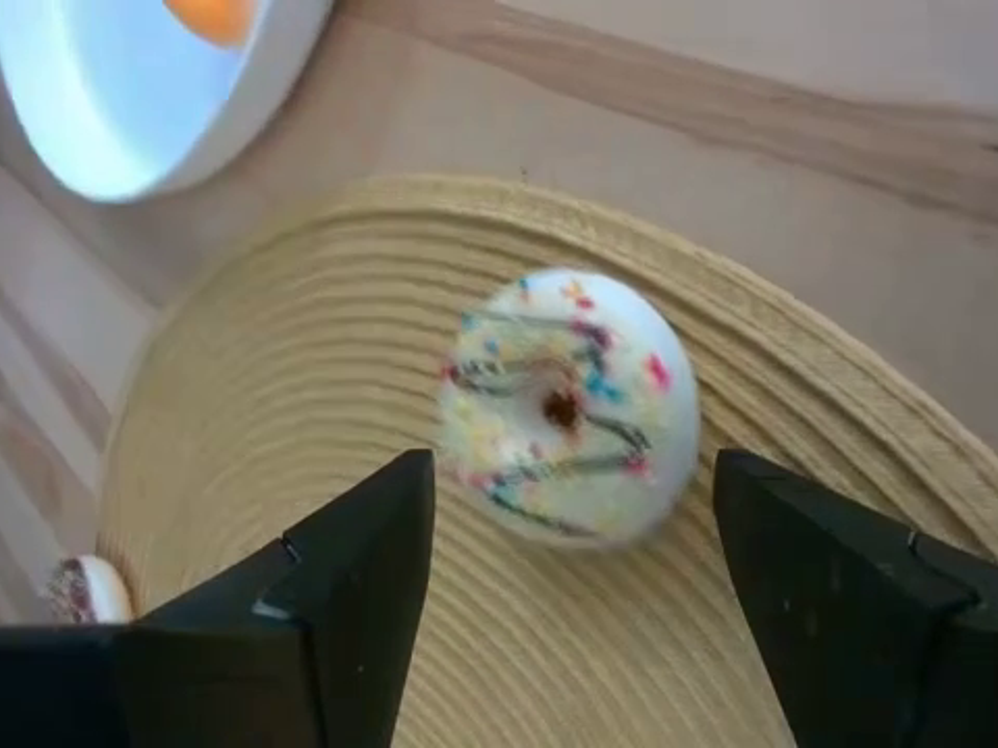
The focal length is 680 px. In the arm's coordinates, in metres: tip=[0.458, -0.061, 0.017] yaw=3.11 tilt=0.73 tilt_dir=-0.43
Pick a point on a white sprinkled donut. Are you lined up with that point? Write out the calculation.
White sprinkled donut: pixel (570, 435)
Going straight down, the gripper lands at: (591, 484)
Gap right in the picture ≈ -0.005 m
Gap up in the picture ≈ 0.007 m
Picture right, in the arm's axes = (cos(yaw), sin(yaw)) = (cos(3.11), sin(3.11)) = (-1.000, 0.032)
Picture up, in the arm's axes = (-sin(yaw), cos(yaw)) = (-0.032, -1.000)
Move = gap right · picture right + gap up · picture up = -0.005 · (-1.000, 0.032) + 0.007 · (-0.032, -1.000) = (0.005, -0.007) m
Target = tip + move = (0.458, -0.061) + (0.005, -0.007) = (0.463, -0.068) m
Length of the move = √(0.005² + (-0.007)²) = 0.009 m
Lined up (within 0.02 m)? 0.009 < 0.02, so yes
